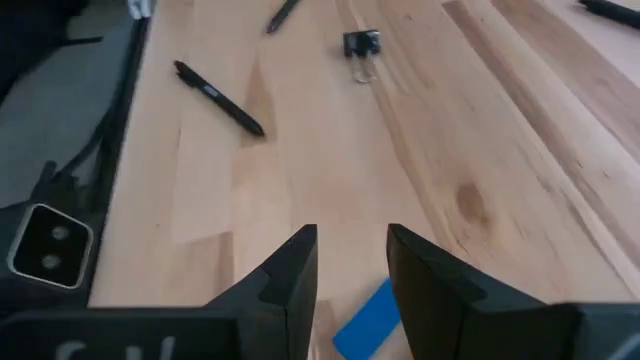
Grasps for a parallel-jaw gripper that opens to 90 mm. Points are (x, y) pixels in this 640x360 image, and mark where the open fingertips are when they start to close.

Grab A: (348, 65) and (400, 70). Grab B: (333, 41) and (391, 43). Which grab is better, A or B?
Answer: B

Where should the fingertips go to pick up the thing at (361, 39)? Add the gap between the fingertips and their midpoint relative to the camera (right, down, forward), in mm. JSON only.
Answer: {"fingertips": [[329, 44], [395, 46]], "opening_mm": 61, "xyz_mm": [32, -123, 296]}

